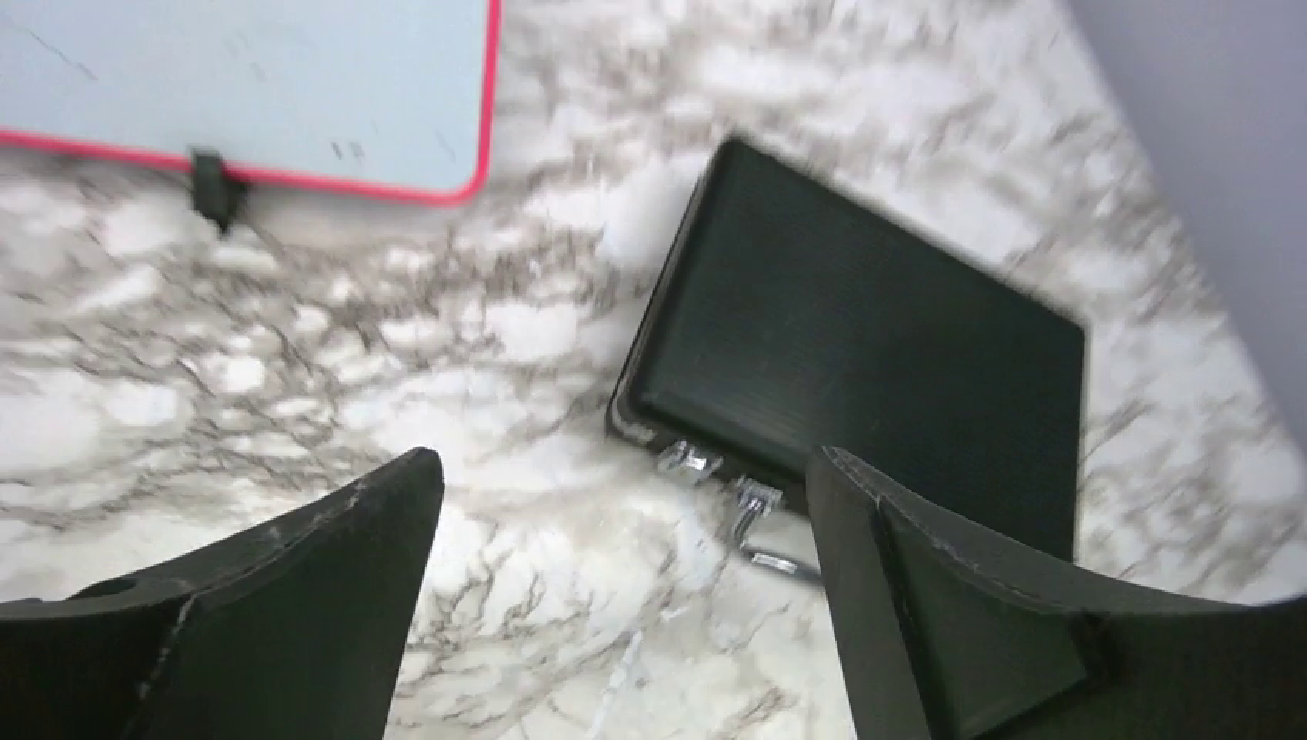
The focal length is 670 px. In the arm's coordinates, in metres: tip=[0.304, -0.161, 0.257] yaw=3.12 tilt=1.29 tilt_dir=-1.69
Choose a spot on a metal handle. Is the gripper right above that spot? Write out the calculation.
Metal handle: at (755, 497)
Where the gripper would land: (507, 577)
Error right in the image: about 0.132 m
Error up in the image: about 0.044 m
Image right, in the arm's axes = (cos(yaw), sin(yaw)) = (cos(3.12), sin(3.12)) = (-1.000, 0.022)
Image up, in the arm's axes = (-sin(yaw), cos(yaw)) = (-0.022, -1.000)
Move = error right * image right + error up * image up = 0.132 * (-1.000, 0.022) + 0.044 * (-0.022, -1.000) = (-0.133, -0.041) m
New position = tip + move = (0.304, -0.161) + (-0.133, -0.041) = (0.171, -0.202) m
Length of the move = sqrt((-0.133)^2 + (-0.041)^2) = 0.139 m
Lined up (within 0.02 m)? 0.139 >= 0.02, so no
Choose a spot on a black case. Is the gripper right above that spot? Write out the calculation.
Black case: at (828, 335)
Where the gripper would land: (507, 577)
Error right in the image: about 0.168 m
Error up in the image: about 0.135 m
Image right, in the arm's axes = (cos(yaw), sin(yaw)) = (cos(3.12), sin(3.12)) = (-1.000, 0.022)
Image up, in the arm's axes = (-sin(yaw), cos(yaw)) = (-0.022, -1.000)
Move = error right * image right + error up * image up = 0.168 * (-1.000, 0.022) + 0.135 * (-0.022, -1.000) = (-0.171, -0.131) m
New position = tip + move = (0.304, -0.161) + (-0.171, -0.131) = (0.133, -0.292) m
Length of the move = sqrt((-0.171)^2 + (-0.131)^2) = 0.215 m
Lined up (within 0.02 m)? 0.215 >= 0.02, so no
